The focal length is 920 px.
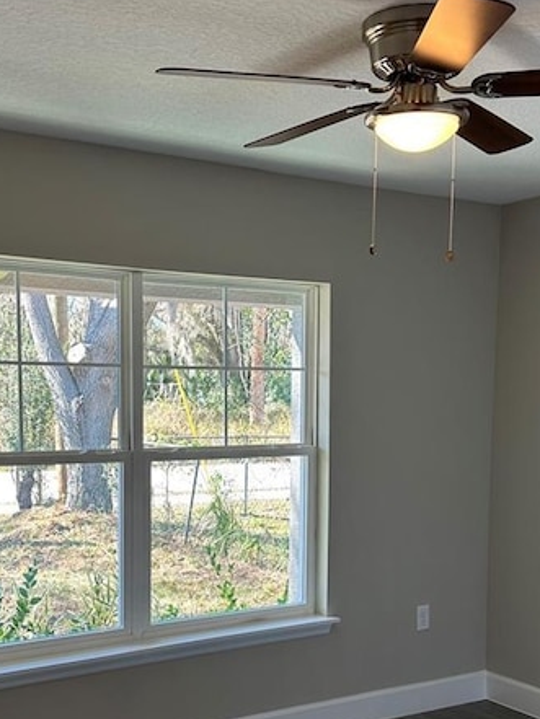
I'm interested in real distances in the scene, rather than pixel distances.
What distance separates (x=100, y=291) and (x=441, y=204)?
1.72 m

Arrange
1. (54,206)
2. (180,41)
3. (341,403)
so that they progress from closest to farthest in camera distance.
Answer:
(180,41) → (54,206) → (341,403)

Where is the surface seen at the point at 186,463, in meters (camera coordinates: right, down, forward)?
(-0.34, 0.43, 3.69)

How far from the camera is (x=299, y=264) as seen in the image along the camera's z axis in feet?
12.9

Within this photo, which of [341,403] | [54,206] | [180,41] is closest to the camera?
[180,41]

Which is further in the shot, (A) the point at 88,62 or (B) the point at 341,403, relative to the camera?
(B) the point at 341,403

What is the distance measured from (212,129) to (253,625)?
1.98 meters

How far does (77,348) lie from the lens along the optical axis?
3.45 metres

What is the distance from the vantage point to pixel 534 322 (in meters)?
4.37

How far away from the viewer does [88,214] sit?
341cm

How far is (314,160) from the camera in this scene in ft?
12.1

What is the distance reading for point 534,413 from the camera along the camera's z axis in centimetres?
434

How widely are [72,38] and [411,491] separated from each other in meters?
2.59

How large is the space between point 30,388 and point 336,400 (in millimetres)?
1350

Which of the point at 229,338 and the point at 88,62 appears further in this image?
the point at 229,338

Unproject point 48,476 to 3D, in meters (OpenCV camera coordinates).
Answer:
(-0.83, 0.44, 3.37)

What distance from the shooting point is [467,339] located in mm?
4447

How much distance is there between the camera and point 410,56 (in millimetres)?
2169

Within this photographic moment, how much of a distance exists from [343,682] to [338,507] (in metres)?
0.79

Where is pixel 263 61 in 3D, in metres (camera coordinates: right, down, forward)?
(-0.02, -0.80, 2.62)

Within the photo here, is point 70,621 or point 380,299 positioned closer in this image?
point 70,621

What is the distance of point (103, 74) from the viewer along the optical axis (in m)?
2.69

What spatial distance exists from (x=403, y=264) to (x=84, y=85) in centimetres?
189
